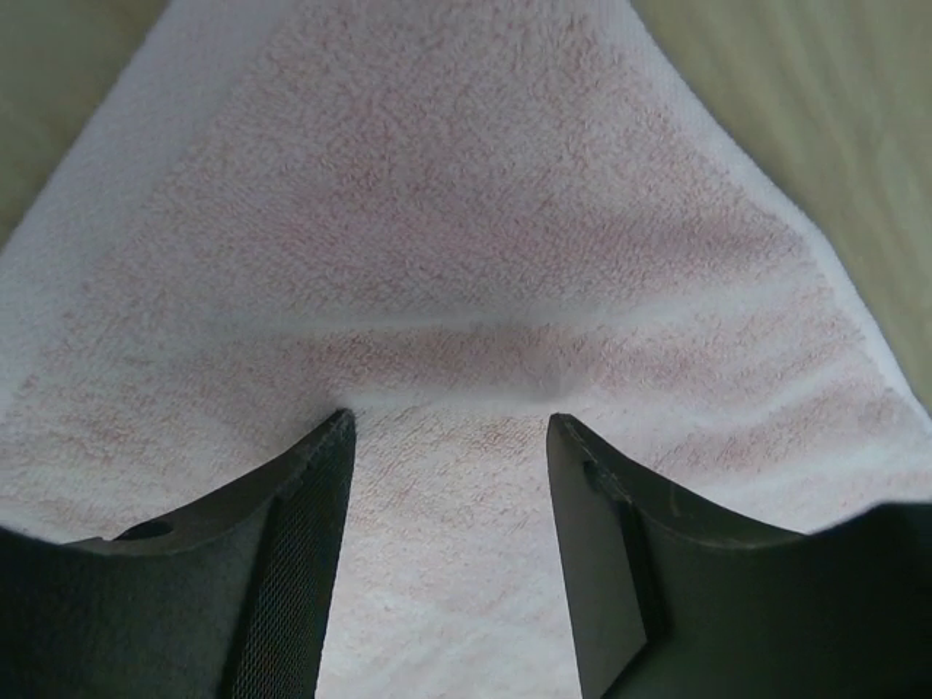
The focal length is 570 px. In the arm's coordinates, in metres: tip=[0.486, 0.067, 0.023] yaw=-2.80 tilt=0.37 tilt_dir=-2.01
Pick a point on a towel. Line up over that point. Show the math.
Towel: at (457, 222)
Spot straight below the gripper: (449, 411)
Error right in the image: about 0.001 m
Error up in the image: about 0.054 m
Image right, in the arm's axes = (cos(yaw), sin(yaw)) = (cos(-2.80), sin(-2.80)) = (-0.942, -0.335)
Image up, in the arm's axes = (-sin(yaw), cos(yaw)) = (0.335, -0.942)
Move = error right * image right + error up * image up = 0.001 * (-0.942, -0.335) + 0.054 * (0.335, -0.942) = (0.017, -0.051) m
New position = tip + move = (0.486, 0.067) + (0.017, -0.051) = (0.503, 0.016) m
Distance to move = sqrt(0.017^2 + (-0.051)^2) = 0.054 m
Already lined up (within 0.02 m)? 0.054 >= 0.02, so no
